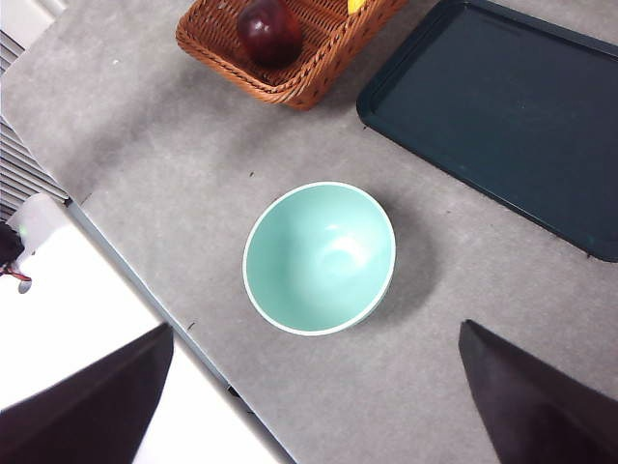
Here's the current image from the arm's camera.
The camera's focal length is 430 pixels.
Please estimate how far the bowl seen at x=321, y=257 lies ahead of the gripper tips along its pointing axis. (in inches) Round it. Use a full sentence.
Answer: Projected onto the approach axis, the distance from the fingertips to the bowl comes to 9 inches.
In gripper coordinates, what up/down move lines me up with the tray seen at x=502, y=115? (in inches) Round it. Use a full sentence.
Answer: The up/down offset of the tray seen at x=502, y=115 from the tool axis, in the gripper frame, is 1 inch up.
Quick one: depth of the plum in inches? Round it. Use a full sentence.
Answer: From the look of it, the plum is 17 inches from the camera.
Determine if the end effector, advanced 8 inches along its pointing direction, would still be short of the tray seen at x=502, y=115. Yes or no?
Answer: yes
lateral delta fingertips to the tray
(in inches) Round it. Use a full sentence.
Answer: In the left-right direction, the tray is displaced from the claw by 6 inches right.
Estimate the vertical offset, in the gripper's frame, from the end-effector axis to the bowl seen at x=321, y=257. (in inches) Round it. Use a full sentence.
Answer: The up/down move of the end effector in its own frame that lines it up with the bowl seen at x=321, y=257 is 3 inches down.
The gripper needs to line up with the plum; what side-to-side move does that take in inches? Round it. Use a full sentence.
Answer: The left-right offset of the plum with respect to the end effector is 2 inches left.
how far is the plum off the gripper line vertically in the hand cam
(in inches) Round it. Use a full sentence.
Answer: Looking through the wrist camera, the vertical separation between the gripper's forward line and the plum is 4 inches up.
